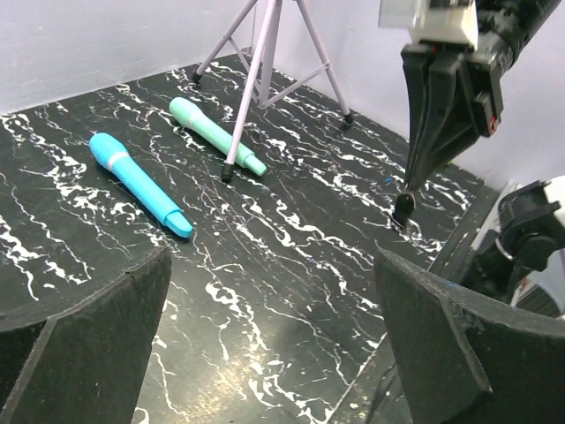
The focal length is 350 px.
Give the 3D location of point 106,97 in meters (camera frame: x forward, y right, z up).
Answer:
(0.691, -0.342, 0.236)

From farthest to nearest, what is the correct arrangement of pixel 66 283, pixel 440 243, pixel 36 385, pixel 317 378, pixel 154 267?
1. pixel 440 243
2. pixel 66 283
3. pixel 317 378
4. pixel 154 267
5. pixel 36 385

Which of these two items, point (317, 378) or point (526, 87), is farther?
point (526, 87)

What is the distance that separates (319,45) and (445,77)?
415mm

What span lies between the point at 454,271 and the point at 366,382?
23.9 centimetres

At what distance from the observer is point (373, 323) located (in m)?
0.436

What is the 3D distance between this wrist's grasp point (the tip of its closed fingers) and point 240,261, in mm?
325

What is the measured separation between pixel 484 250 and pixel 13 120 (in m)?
0.811

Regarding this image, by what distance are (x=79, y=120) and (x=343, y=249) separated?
523mm

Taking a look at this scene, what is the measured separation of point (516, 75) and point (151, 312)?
2.417ft

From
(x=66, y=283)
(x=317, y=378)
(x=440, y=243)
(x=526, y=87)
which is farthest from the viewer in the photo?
(x=526, y=87)

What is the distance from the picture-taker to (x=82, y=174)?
0.531m

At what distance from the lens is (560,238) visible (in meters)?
0.410

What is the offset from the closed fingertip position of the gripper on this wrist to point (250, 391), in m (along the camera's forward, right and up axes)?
(0.207, -0.025, -0.165)

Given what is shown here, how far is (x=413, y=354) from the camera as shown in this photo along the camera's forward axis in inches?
4.23

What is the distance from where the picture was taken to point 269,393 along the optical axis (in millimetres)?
358

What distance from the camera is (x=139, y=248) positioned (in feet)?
1.492

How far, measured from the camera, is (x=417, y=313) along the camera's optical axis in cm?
10.5

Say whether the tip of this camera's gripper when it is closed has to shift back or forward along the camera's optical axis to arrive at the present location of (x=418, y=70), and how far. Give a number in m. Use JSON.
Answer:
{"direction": "forward", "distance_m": 0.144}

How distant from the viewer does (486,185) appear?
0.709 m

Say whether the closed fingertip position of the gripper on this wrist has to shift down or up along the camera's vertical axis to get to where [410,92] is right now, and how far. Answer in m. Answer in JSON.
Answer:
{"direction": "up", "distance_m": 0.131}

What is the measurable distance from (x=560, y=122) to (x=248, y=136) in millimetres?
563

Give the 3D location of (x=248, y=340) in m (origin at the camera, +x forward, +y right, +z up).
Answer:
(0.394, -0.031, -0.143)

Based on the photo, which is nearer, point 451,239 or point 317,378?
point 317,378

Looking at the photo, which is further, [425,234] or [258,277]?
[425,234]

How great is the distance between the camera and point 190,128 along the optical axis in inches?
25.38

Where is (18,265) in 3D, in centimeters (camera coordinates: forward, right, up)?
(40.9, -30.9, -6.1)
